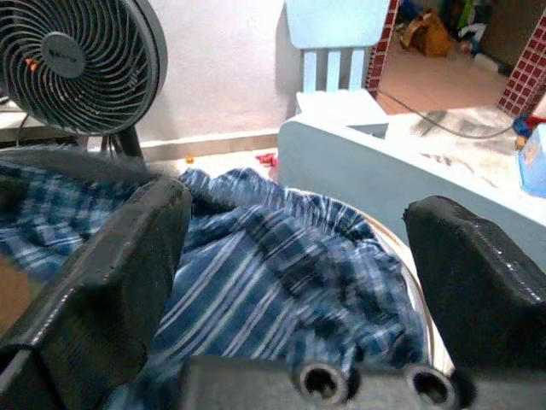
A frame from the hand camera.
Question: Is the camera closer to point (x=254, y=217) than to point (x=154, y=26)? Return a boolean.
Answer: true

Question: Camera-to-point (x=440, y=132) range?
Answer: 149.1 cm

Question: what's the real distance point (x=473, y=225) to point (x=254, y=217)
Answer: 17.2 cm

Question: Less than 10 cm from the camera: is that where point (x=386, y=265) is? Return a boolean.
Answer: false

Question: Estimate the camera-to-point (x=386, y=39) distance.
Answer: 120.9 cm

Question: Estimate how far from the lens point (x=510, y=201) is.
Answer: 34.0 cm

